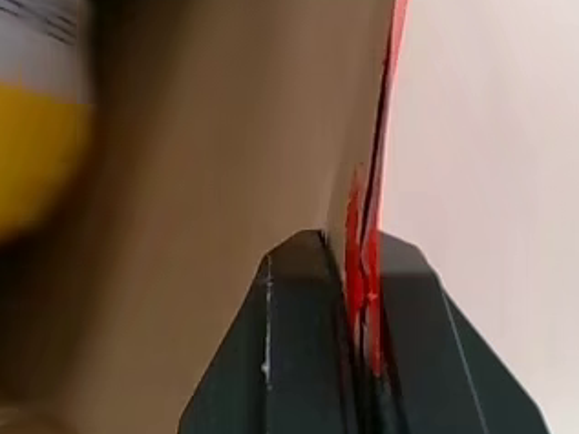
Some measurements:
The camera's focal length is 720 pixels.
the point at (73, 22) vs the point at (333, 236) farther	point at (73, 22)
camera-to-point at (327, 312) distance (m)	0.071
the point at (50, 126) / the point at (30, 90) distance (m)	0.009
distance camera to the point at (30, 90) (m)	0.141
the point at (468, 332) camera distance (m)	0.069
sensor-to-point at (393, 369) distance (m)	0.064
